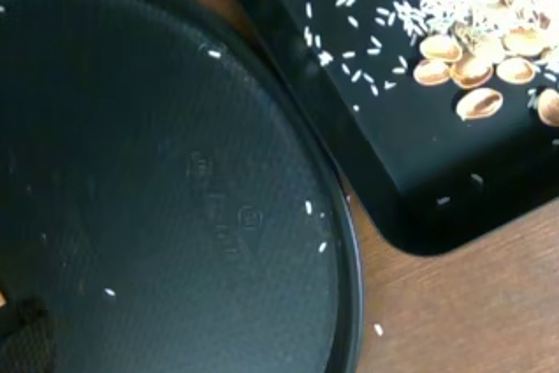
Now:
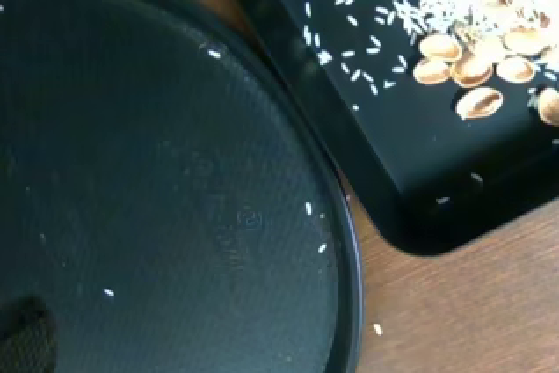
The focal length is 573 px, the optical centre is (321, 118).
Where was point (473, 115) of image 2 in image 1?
[473, 115]
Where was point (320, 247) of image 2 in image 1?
[321, 246]
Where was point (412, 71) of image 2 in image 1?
[412, 72]
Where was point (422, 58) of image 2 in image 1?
[423, 59]
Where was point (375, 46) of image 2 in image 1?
[375, 47]
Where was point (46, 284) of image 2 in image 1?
[47, 284]
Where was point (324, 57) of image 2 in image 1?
[325, 57]
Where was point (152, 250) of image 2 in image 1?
[153, 250]
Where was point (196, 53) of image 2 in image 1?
[196, 54]
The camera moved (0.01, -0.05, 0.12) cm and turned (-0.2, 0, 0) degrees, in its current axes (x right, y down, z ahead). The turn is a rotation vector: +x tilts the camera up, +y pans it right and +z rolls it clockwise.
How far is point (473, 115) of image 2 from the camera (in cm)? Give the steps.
In image 1: (473, 115)
Lens distortion: small
With the camera's turn undone = (473, 115) rotated by (0.2, 0, 0) degrees = (473, 113)
Parallax in y = 113 - 115 = -2 px, too small to triangulate
Depth ≈ 28.3 cm
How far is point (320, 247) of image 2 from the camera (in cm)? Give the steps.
In image 1: (321, 246)
Lens distortion: small
With the camera's turn undone = (321, 246) rotated by (0.2, 0, 0) degrees = (321, 244)
Parallax in y = 244 - 247 = -3 px, too small to triangulate
Depth ≈ 31.2 cm
